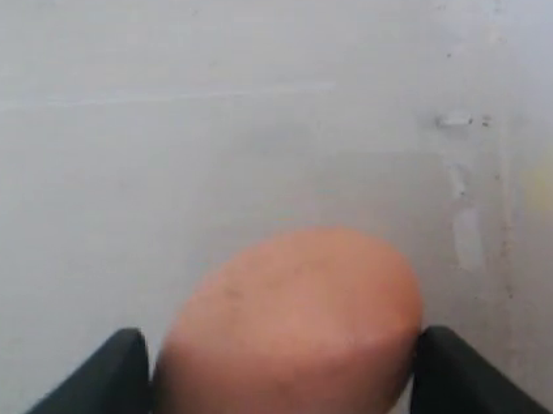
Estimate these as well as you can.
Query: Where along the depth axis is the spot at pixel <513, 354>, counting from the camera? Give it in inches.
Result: Roughly 5.7 in
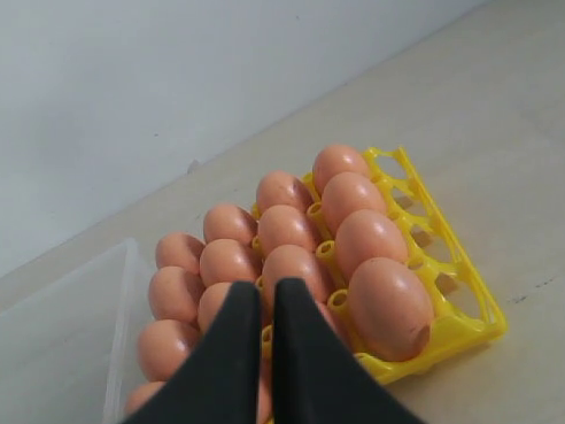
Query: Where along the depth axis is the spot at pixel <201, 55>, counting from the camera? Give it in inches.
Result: Roughly 25.0 in
